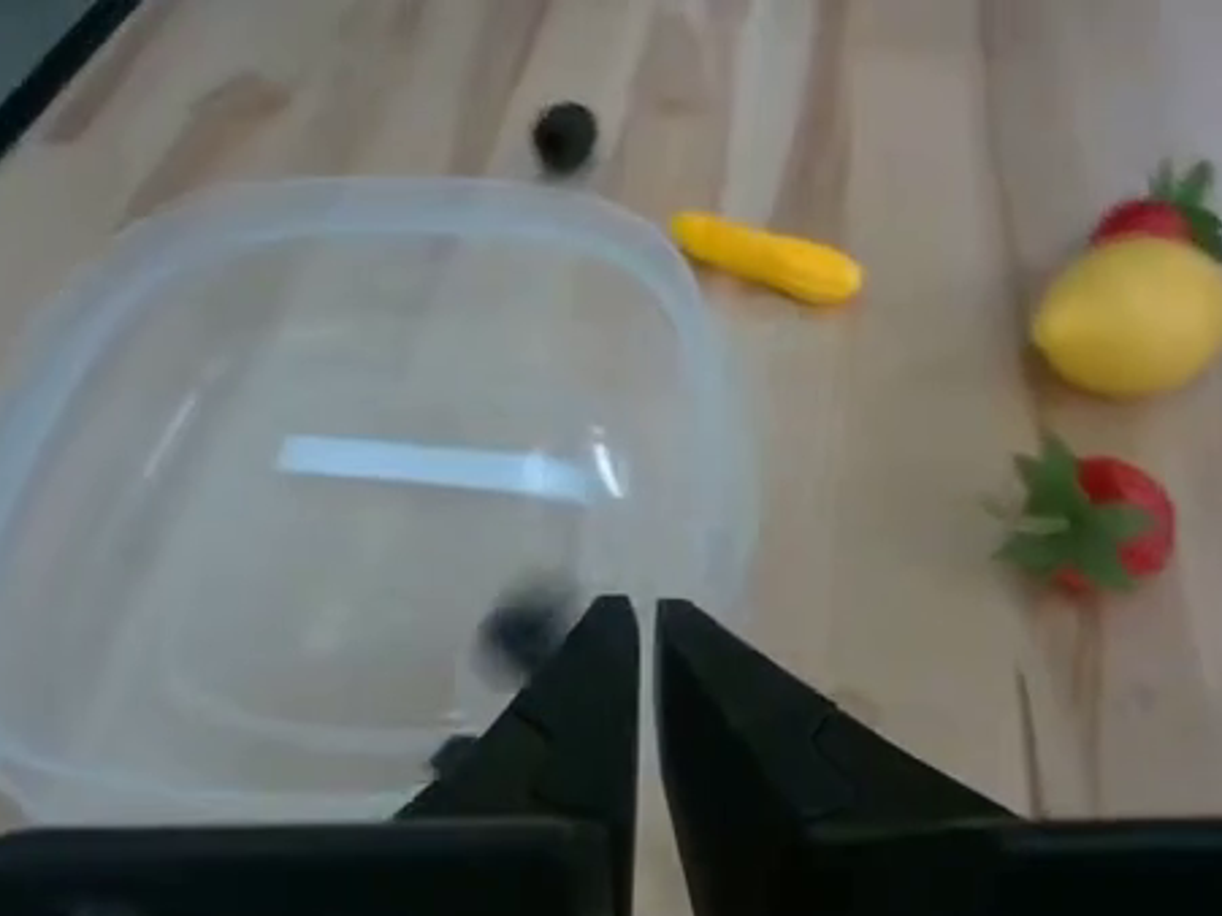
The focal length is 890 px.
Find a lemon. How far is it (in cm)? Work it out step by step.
Pixel: (1142, 302)
Opposite edges: (1079, 260), (1194, 375)
Apparent size = √((1194 − 1079)² + (375 − 260)²) = 163 px
Actual size ≈ 4.4 cm
Depth = focal length × actual size ÷ apparent size = 890 × 4.4 ÷ 163 = 24.0 cm
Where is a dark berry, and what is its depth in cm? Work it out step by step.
Pixel: (564, 136)
Opposite edges: (563, 104), (563, 174)
Apparent size = 174 − 104 = 70 px
Actual size ≈ 2.4 cm
Depth = focal length × actual size ÷ apparent size = 890 × 2.4 ÷ 70 = 30.5 cm
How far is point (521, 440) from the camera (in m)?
0.25
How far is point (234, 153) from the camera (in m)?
0.34
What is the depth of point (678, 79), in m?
0.36
